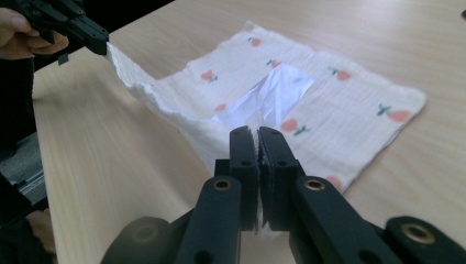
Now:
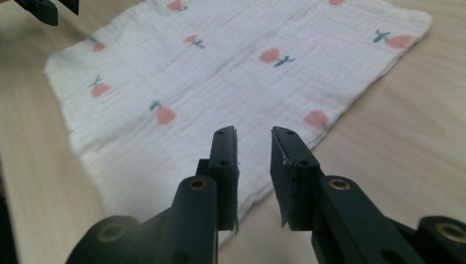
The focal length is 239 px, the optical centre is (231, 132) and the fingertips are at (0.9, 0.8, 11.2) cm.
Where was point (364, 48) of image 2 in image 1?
[370, 121]
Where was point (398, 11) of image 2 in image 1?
[397, 88]
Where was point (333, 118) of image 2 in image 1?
[346, 183]
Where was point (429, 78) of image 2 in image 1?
[425, 149]
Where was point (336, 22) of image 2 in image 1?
[345, 96]
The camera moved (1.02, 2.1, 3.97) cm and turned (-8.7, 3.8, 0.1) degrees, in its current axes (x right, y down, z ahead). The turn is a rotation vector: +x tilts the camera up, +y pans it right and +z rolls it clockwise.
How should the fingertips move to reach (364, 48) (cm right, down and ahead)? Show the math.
In image 1: (370, 121)
Lens distortion: small
With the camera's turn undone = (370, 121) rotated by (8.7, -3.8, -0.1) degrees = (352, 85)
Parallax in y = 85 − 48 = 37 px
Pixels from centre = 85 − 132 = -47 px
Depth = (focal length × move down − pixels from centre × move ahead) / parallax = (239 × 2.1 − (-47) × 3.97) / 37 = (501.9 − (-186.59)) / 37 = 688.49 / 37 = 18.6 cm
Right of the camera = (x − centre x) × depth / focal length = (364 − 231) × 18.6 / 239 = 10.4 cm
Down from the camera = (y − centre y) × depth / focal length = (48 − 132) × 18.6 / 239 = -6.5 cm
Offset = (right, down, depth) − fingertips = (10.4, -6.5, 18.6) − (0.9, 0.8, 11.2) = (9.5, -7.3, 7.4) cm
Between the fingers? no
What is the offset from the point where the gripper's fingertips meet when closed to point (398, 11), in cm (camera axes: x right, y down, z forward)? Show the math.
In image 1: (397, 88)
Lens distortion: small
With the camera's turn undone = (397, 88) rotated by (8.7, -3.8, -0.1) degrees = (380, 52)
Parallax in y = 52 − 11 = 41 px
Pixels from centre = 52 − 132 = -80 px
Depth = (focal length × move down − pixels from centre × move ahead) / parallax = (239 × 2.1 − (-80) × 3.97) / 41 = (501.9 − (-317.6)) / 41 = 819.5 / 41 = 20.0 cm
Right of the camera = (x − centre x) × depth / focal length = (398 − 231) × 20.0 / 239 = 14.0 cm
Down from the camera = (y − centre y) × depth / focal length = (11 − 132) × 20.0 / 239 = -10.1 cm
Offset = (right, down, depth) − fingertips = (14.0, -10.1, 20.0) − (0.9, 0.8, 11.2) = (13.1, -10.9, 8.8) cm
Between the fingers? no
